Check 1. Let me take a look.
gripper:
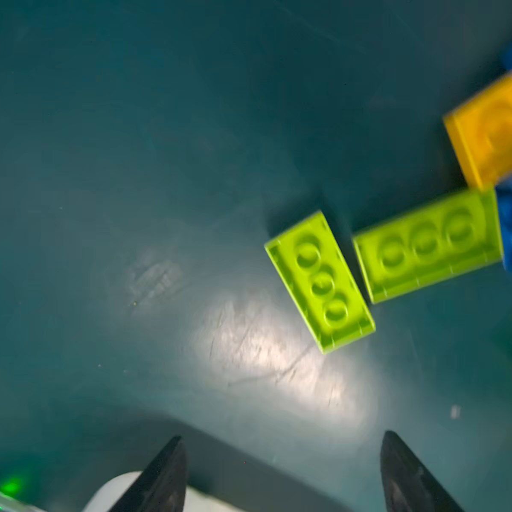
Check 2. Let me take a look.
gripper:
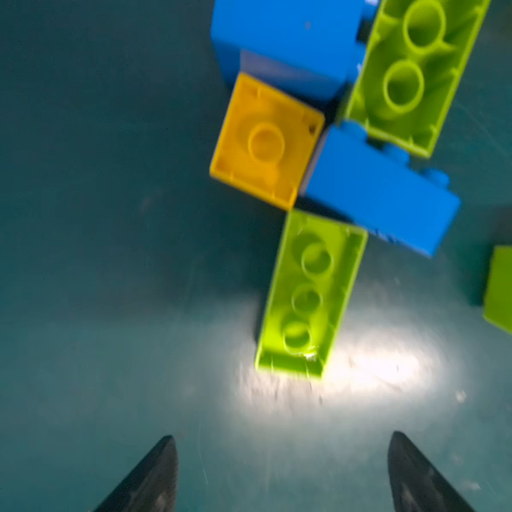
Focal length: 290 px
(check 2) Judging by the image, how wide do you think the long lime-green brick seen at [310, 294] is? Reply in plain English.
The physical width of the long lime-green brick seen at [310, 294] comes out to 32 millimetres.
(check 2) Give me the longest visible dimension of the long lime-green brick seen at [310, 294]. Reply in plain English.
In real life, the long lime-green brick seen at [310, 294] is about 63 millimetres long.
